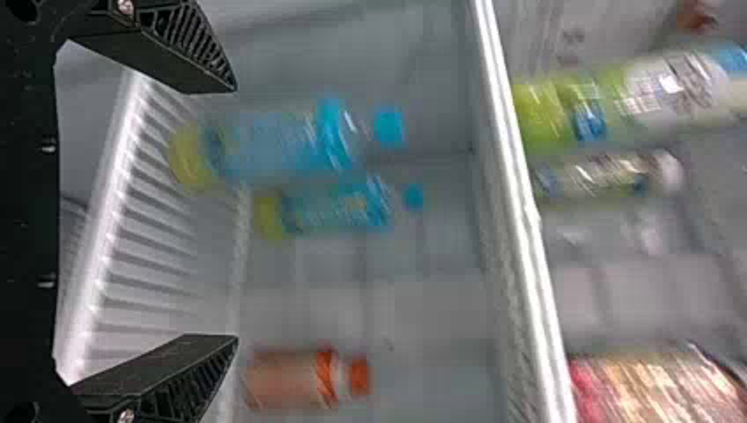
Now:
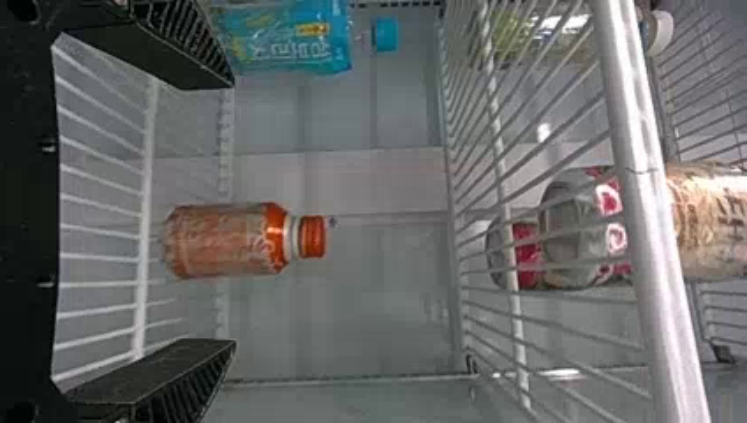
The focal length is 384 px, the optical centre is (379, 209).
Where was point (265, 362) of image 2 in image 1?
out of view
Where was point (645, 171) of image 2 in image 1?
[555, 395]
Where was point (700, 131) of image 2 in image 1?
out of view
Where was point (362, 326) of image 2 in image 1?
out of view
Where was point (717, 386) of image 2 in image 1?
out of view
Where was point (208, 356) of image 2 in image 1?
on the gripper
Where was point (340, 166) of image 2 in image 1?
[394, 295]
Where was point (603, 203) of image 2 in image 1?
hidden
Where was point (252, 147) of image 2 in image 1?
[322, 278]
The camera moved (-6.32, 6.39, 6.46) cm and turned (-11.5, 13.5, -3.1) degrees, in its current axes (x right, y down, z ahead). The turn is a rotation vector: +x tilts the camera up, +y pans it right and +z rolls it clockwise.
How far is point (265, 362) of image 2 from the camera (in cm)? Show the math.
In image 1: out of view, so can't triangulate
Depth ≈ 45.7 cm
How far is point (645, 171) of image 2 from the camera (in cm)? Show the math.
In image 1: (555, 395)
Lens distortion: small
With the camera's turn undone = (555, 395) rotated by (11.5, -13.5, 3.1) degrees = (439, 303)
Parallax in x = 439 − 645 = -206 px
Pixels from centre = 439 − 379 = 60 px
Depth = (focal length × move right − pixels from centre × move ahead) / parallax = (384 × (-6.32) − 60 × 6.46) / (-206) = (-2426.88 − 387.6) / (-206) = -2814.48 / (-206) = 13.7 cm
